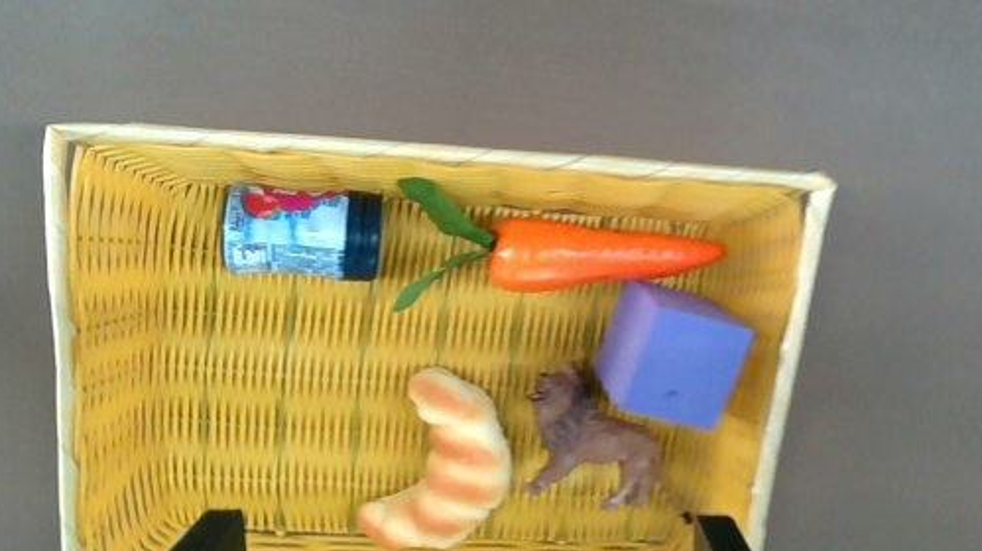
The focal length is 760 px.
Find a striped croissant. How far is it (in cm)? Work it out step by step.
Location: (447, 463)
Endpoints: (415, 547), (478, 388)
Span in pixels = √((478 - 415)² + (547 - 388)²) = 171 px
Physical span ≈ 10.4 cm
Depth = focal length · physical span / span in pixels = 760 · 10.4 / 171 = 46.2 cm
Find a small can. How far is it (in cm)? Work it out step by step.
Location: (302, 233)
Endpoints: (221, 227), (380, 237)
Span in pixels = √((380 - 221)² + (237 - 227)²) = 159 px
Physical span ≈ 7.8 cm
Depth = focal length · physical span / span in pixels = 760 · 7.8 / 159 = 37.3 cm
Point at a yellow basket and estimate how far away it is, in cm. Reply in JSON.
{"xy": [426, 150], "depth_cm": 36.9}
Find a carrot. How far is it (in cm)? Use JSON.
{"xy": [593, 256], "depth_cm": 42.6}
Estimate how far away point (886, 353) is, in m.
0.496
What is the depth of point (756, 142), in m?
0.454
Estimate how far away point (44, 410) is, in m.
0.442
